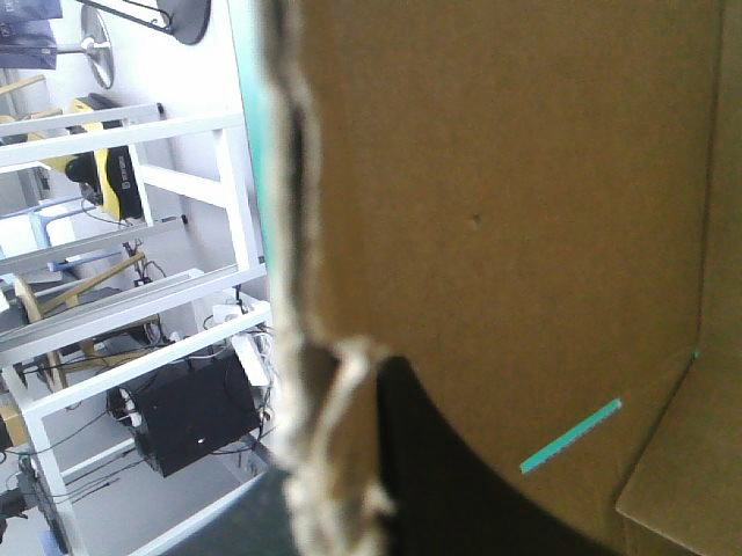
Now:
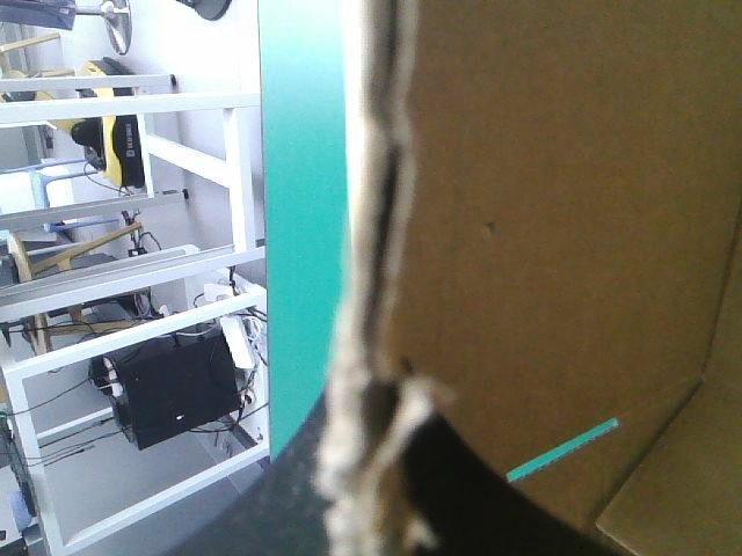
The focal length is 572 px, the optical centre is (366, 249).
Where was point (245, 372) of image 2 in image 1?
[261, 389]
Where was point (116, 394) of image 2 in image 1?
[136, 424]
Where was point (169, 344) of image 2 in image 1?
[183, 369]
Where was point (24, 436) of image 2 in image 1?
[49, 474]
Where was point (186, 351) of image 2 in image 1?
[200, 374]
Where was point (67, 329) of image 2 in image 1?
[81, 365]
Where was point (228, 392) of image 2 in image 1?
[247, 410]
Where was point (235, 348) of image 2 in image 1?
[249, 366]
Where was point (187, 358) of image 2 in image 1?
[202, 381]
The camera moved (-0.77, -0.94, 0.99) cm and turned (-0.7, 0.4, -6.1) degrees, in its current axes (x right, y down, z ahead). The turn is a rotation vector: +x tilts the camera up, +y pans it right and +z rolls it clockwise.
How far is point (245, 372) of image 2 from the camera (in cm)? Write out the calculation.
In image 1: (261, 389)
Lens distortion: small
Corrected for the turn = (261, 389) rotated by (0.7, -0.4, 6.1) degrees = (243, 370)
Shift in x = 243 - 245 = -2 px, too small to triangulate
Estimated depth ≈ 247.2 cm
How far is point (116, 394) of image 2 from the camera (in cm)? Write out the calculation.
In image 1: (136, 424)
Lens distortion: small
Corrected for the turn = (136, 424) rotated by (0.7, -0.4, 6.1) degrees = (115, 391)
Shift in y = 391 - 394 = -3 px, too small to triangulate
Estimated depth ≈ 225.3 cm
